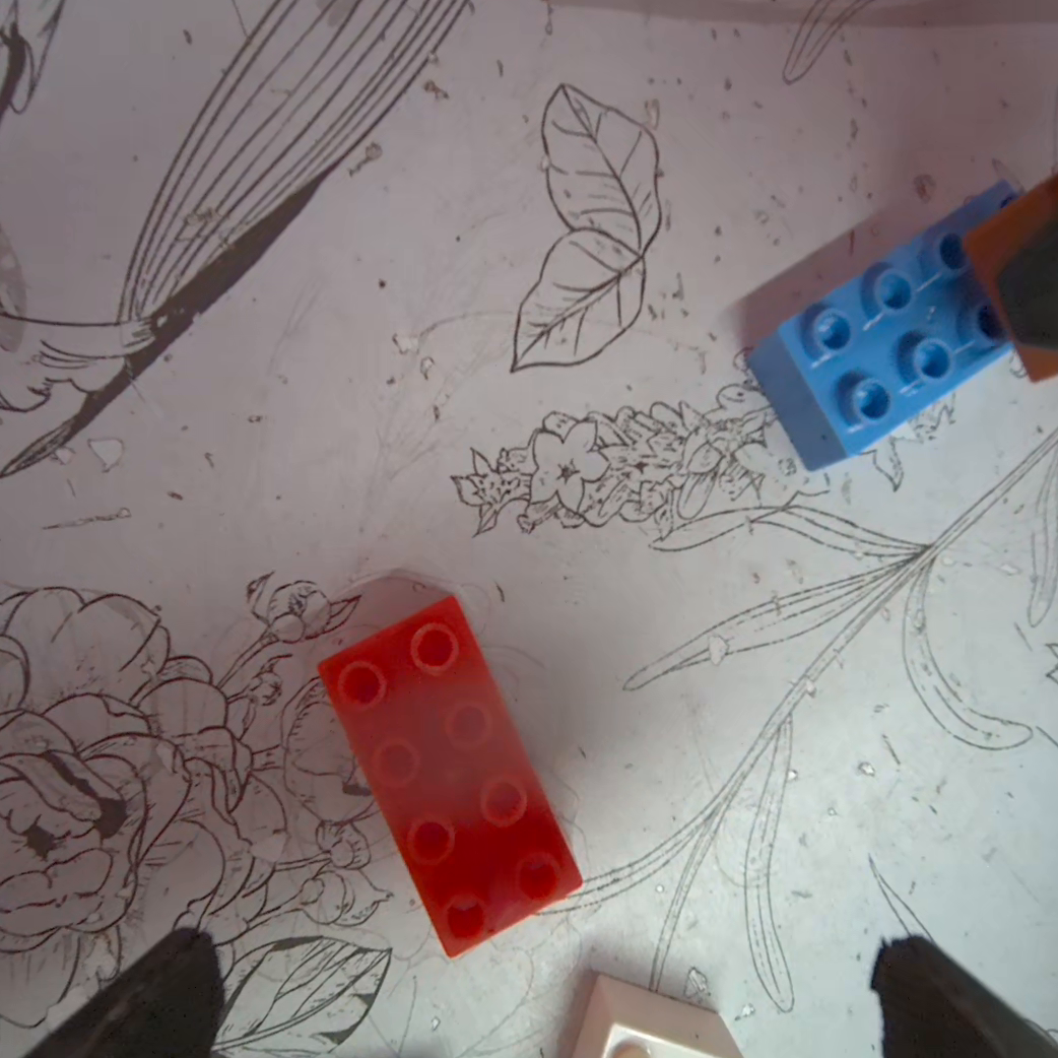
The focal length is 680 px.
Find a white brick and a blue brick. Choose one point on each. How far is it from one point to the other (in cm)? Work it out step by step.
White brick: at (649, 1040), depth ≈ 14.5 cm
Blue brick: at (900, 337), depth ≈ 15.0 cm
Gap across the image ≈ 15.2 cm
Depth gap = 15.0 - 14.5 = 0.5 cm
Total distance = √(gap across the image² + depth gap²) = √(15.2² + 0.5²) = 15.2 cm
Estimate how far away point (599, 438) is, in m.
0.165
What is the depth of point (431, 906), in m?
0.142
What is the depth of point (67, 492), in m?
0.156
